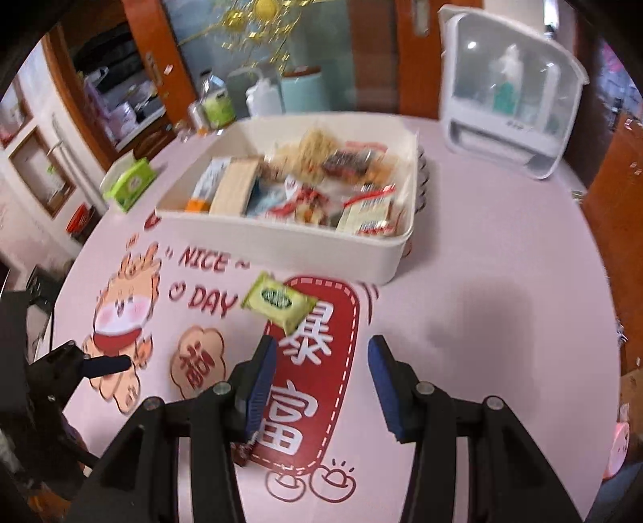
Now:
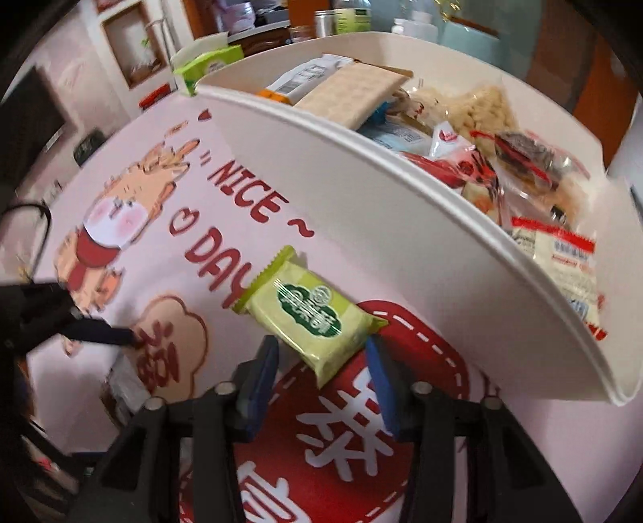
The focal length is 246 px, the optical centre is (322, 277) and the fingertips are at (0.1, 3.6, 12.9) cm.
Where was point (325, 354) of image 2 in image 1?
[286, 316]
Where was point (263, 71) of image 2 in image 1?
[184, 187]
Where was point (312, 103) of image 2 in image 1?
[220, 199]
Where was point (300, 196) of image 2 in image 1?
[235, 249]
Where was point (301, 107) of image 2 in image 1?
[215, 204]
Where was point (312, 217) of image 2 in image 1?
[245, 257]
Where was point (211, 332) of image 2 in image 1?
[222, 332]
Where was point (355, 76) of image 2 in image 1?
[235, 172]
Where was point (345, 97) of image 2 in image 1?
[235, 189]
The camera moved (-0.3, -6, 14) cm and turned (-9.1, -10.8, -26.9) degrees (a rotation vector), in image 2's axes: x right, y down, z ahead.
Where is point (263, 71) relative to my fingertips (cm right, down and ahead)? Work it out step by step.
Same point in image 1: (184, 187)
Lens distortion: too large to triangulate
Depth ≈ 15.5 cm
Right of the camera ≈ -5.2 cm
Down from the camera ≈ -18.1 cm
Offset = (right, down, depth) - fingertips = (-5.2, -18.1, 15.5) - (0.1, 3.6, 12.9) = (-5.3, -21.7, 2.6) cm
If I closed now, would that point be between the fingertips? no
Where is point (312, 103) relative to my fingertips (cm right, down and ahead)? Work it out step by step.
Same point in image 1: (220, 199)
Lens distortion: too large to triangulate
Depth ≈ 14.1 cm
Right of the camera ≈ -0.7 cm
Down from the camera ≈ -12.1 cm
Offset = (right, down, depth) - fingertips = (-0.7, -12.1, 14.1) - (0.1, 3.6, 12.9) = (-0.8, -15.7, 1.2) cm
If I closed now, would that point be between the fingertips? no
